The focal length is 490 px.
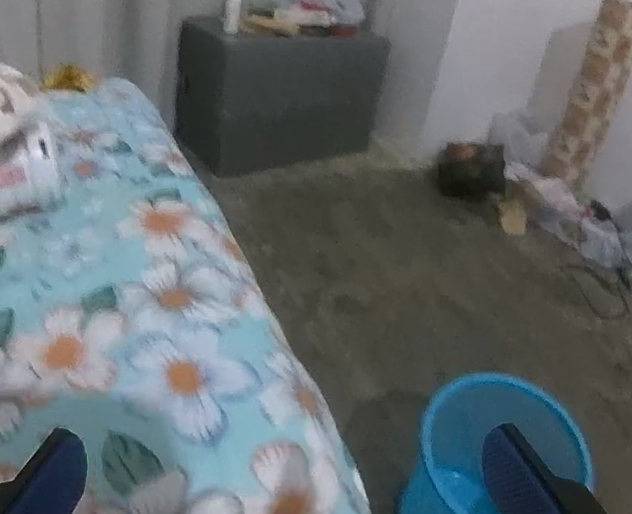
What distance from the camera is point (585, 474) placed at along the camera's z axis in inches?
18.51

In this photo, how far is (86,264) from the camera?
26.3 centimetres

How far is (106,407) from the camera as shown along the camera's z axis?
7.80 inches

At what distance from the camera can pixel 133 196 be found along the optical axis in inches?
12.64

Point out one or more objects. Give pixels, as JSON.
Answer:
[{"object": "blue bin", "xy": [460, 440]}]

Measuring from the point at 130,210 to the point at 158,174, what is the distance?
0.05m

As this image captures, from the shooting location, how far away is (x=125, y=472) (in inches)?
6.96

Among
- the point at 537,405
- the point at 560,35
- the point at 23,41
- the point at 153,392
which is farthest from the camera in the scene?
the point at 560,35

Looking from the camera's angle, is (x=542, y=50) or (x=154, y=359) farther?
(x=542, y=50)

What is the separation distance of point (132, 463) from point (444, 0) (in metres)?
1.42

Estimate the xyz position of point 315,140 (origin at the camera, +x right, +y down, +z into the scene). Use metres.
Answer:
(0.000, -0.332, 1.358)

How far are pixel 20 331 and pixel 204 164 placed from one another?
1.08 m

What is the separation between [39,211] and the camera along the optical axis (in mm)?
285

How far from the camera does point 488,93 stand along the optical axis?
150.4 cm

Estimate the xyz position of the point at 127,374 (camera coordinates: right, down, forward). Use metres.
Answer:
(-0.091, 0.056, 0.215)

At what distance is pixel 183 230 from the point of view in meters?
0.30

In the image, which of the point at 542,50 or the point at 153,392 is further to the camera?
the point at 542,50

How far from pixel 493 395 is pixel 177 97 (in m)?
1.11
